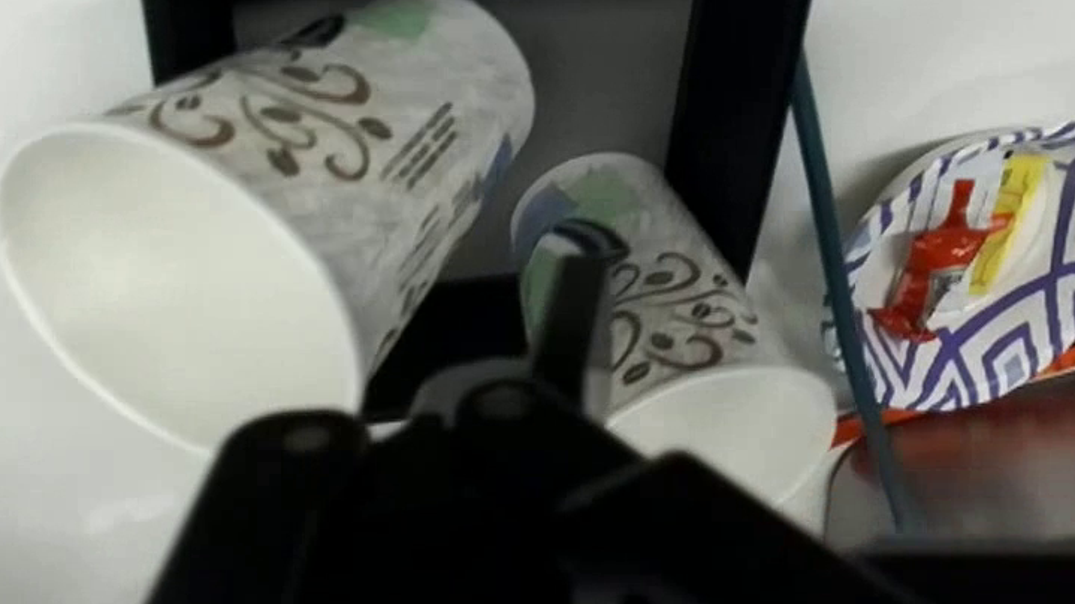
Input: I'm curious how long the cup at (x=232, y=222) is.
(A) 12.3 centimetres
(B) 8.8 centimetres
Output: (A) 12.3 centimetres
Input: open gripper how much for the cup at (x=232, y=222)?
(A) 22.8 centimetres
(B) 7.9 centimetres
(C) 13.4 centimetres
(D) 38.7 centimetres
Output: (B) 7.9 centimetres
